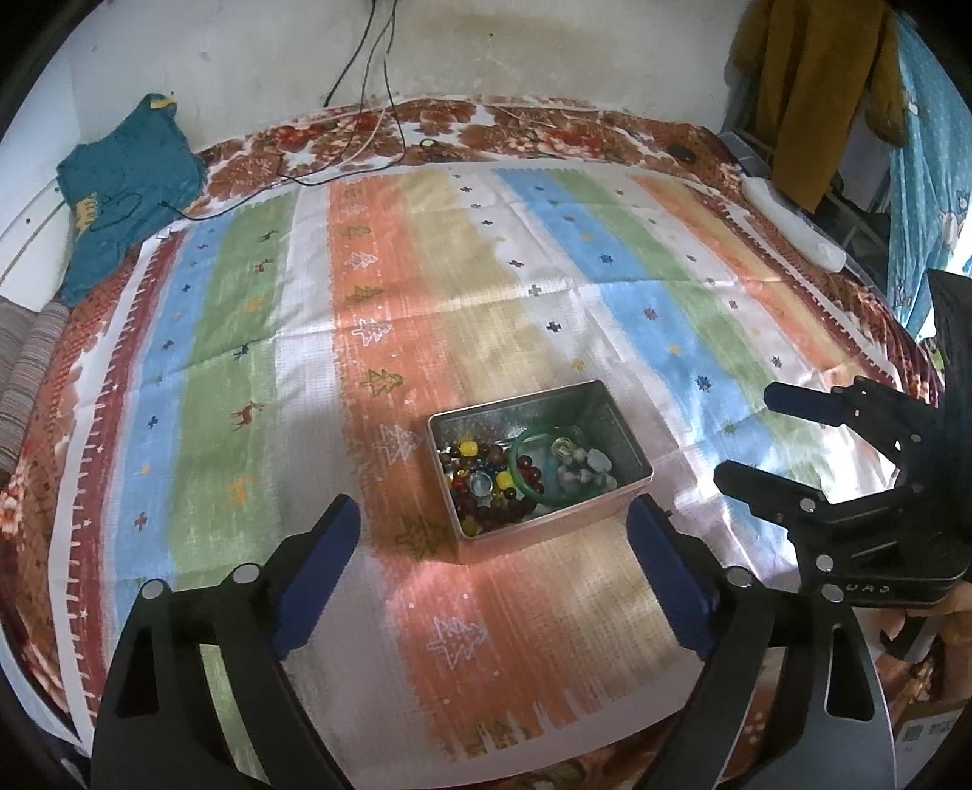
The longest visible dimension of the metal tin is 149 mm.
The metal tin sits 275 mm from the camera.
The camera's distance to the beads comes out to 288 mm.
